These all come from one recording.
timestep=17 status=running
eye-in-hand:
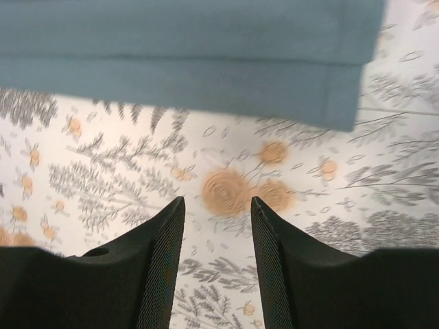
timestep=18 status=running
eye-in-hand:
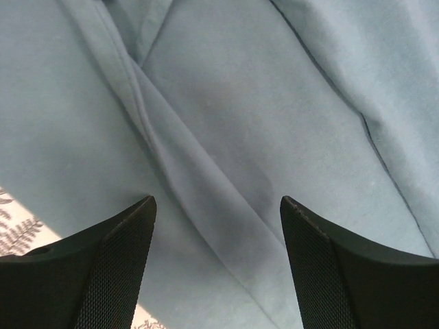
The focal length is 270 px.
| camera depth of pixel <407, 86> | 6.2 inches |
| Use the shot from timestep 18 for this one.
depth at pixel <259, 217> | 6.6 inches |
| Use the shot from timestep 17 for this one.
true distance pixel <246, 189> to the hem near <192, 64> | 4.4 inches |
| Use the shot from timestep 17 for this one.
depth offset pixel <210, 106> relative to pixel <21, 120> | -1.6 inches |
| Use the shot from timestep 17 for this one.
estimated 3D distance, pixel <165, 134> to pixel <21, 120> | 5.9 inches |
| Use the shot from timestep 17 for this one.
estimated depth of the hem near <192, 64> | 8.3 inches |
